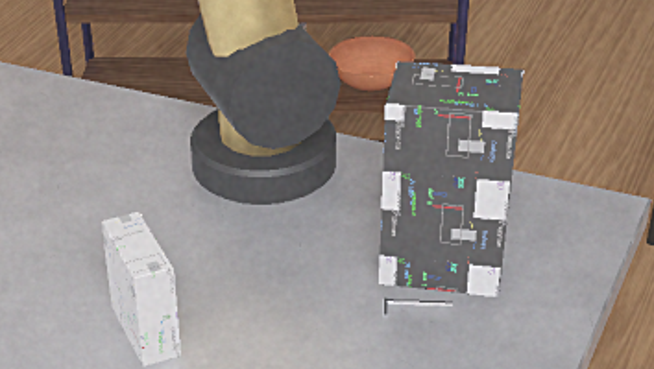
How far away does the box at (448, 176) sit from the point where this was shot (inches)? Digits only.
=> 37.0
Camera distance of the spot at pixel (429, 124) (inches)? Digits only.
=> 36.2
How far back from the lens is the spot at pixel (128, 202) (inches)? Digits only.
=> 43.3
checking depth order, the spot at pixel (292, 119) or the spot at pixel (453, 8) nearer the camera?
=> spot at pixel (292, 119)
